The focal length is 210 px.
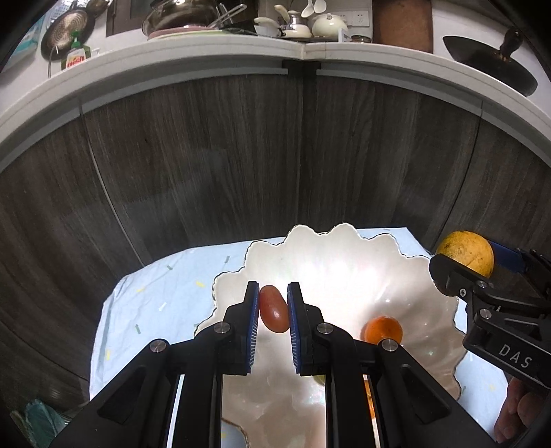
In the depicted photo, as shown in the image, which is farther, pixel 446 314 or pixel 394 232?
pixel 394 232

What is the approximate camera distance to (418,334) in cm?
19.6

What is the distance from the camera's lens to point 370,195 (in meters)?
0.432

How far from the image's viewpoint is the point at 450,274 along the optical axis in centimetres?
9.6

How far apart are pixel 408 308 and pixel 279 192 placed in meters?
0.416

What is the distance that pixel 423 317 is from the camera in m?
0.202

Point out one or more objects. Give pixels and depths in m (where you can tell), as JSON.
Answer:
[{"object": "white scalloped plate", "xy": [344, 269], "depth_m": 0.273}, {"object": "light blue cloth", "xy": [155, 303], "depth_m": 0.256}, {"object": "orange", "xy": [383, 330], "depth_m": 0.188}, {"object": "mango", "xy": [465, 252]}, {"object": "small red oblong fruit", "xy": [273, 313], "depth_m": 0.121}, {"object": "white counter", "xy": [207, 52]}]

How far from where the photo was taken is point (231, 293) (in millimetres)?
218

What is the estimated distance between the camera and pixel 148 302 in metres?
0.256

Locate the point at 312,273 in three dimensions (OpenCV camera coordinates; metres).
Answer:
(0.052, 0.053, 0.274)

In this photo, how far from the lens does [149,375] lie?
0.150 ft

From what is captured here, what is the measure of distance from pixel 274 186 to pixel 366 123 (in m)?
0.271

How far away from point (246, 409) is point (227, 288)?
12.6 cm

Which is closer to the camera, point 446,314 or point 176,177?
point 446,314

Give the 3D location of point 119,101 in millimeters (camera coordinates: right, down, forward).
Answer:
(-217, -186, 195)

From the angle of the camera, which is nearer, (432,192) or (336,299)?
(336,299)

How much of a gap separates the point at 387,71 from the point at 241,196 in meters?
0.403

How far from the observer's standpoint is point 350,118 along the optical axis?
372 millimetres
